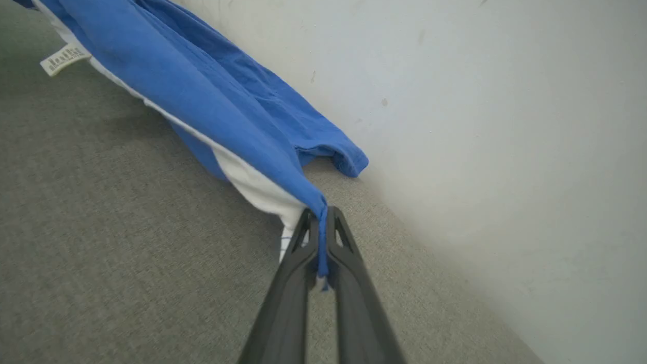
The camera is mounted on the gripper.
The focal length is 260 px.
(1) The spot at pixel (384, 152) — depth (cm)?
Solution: 38.4
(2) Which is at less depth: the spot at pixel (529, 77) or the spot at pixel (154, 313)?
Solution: spot at pixel (154, 313)
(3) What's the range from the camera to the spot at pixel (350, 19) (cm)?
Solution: 32.4
